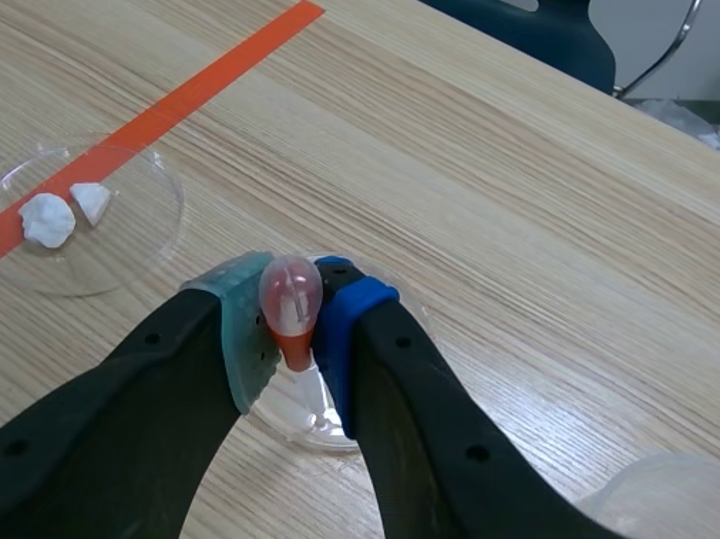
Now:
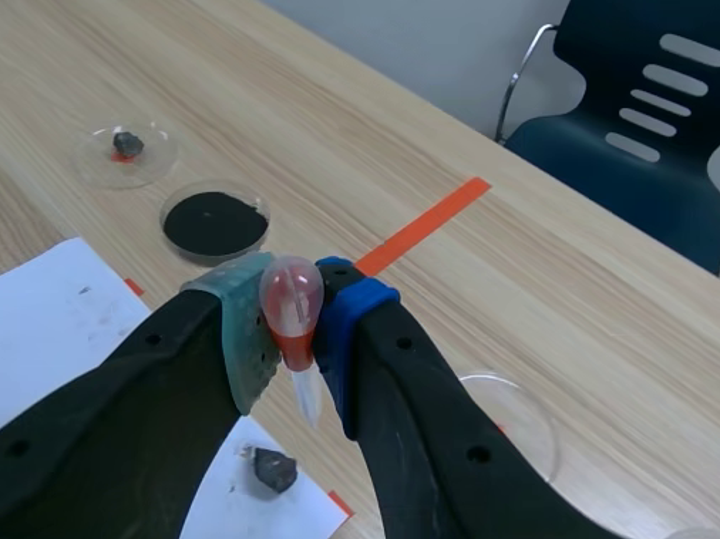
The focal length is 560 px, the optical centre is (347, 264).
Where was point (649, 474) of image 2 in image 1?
[558, 362]
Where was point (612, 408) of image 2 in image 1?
[504, 282]
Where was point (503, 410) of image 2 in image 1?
hidden
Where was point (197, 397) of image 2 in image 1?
on the gripper
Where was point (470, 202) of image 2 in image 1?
[295, 33]
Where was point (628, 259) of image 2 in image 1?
[510, 88]
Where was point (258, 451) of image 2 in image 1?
out of view
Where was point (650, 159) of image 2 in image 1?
[529, 9]
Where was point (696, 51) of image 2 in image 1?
out of view
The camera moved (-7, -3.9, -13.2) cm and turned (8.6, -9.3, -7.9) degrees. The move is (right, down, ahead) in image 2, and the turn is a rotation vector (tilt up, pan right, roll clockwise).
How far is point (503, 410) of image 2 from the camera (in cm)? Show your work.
Match in image 1: hidden, so can't triangulate
Depth ~ 38.9 cm
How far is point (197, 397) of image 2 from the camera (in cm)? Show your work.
Match in image 1: it moves with the camera, so can't triangulate
Depth ~ 8.8 cm
